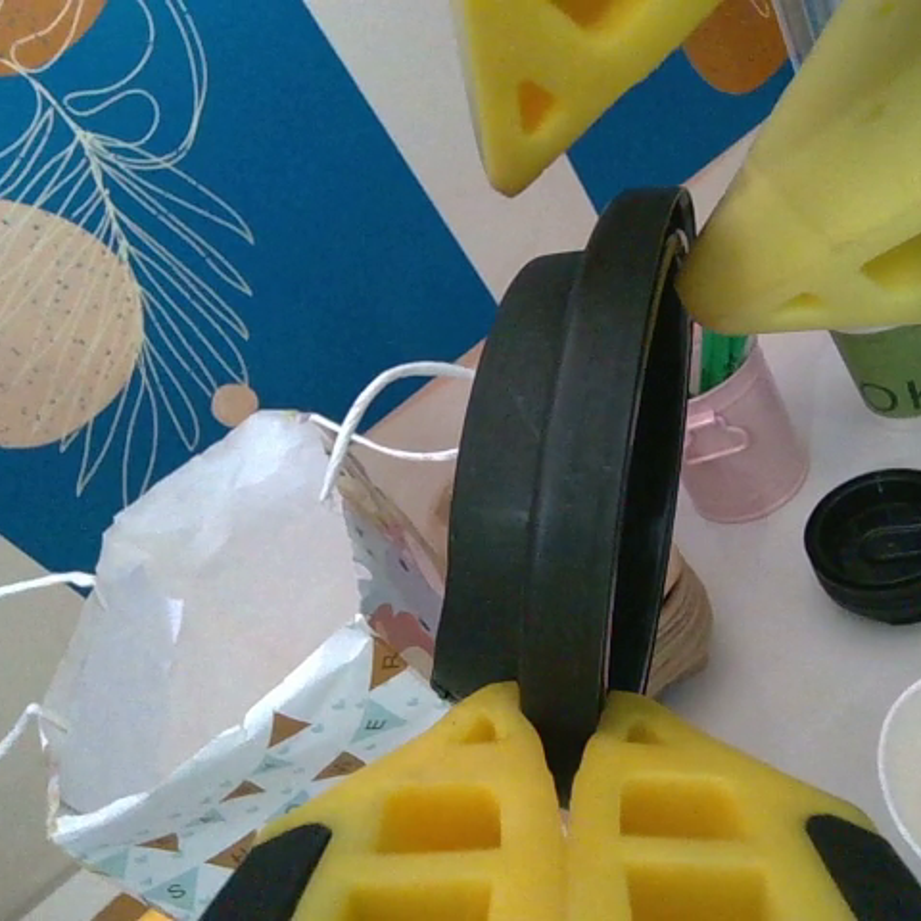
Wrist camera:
- So how far away from us is the spare lid at pixel x=893, y=547 in this picture? I need it in cm. Round it. Number only.
= 43
- Operator question: how far should I jog the arm left/right and up/down to center on the black lid at pixel x=576, y=480? I need it in cm. Round it. Number only. Positive means right and up.
= [0, 4]
- Estimate how far the spare lid at pixel x=893, y=547 sits to the left or right of the gripper tips. I need it in cm. Round it. Number only. Count right as positive.
= 19
